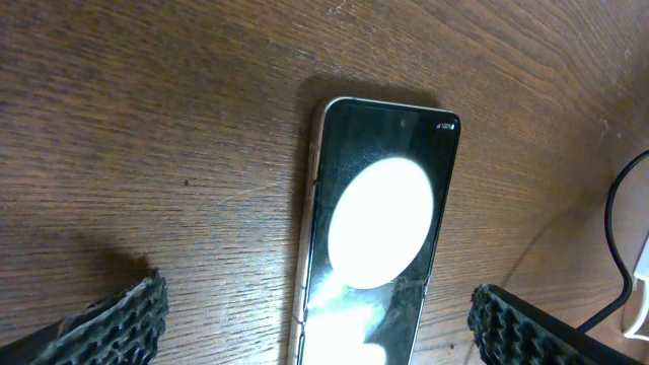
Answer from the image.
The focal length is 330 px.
The segment joining the surface at column 258, row 65 and the surface at column 70, row 50 has a length of 46 millimetres.
The 3D distance between the surface at column 136, row 42 and the surface at column 223, row 15 comes to 24 millimetres.
Judging by eye, the surface at column 70, row 50 is 75 millimetres from the camera.
Along the camera's viewing axis, the surface at column 495, row 145 is 180 millimetres out.
Depth comparison of the surface at column 287, row 99 and the surface at column 136, row 42: the farther is the surface at column 287, row 99.
The camera's distance to the surface at column 88, row 132 comes out to 81 millimetres.
The Euclidean distance from the surface at column 495, row 145 to the surface at column 287, row 99 measures 128 millimetres.
The surface at column 258, row 65 lies at roughly 99 millimetres from the camera.
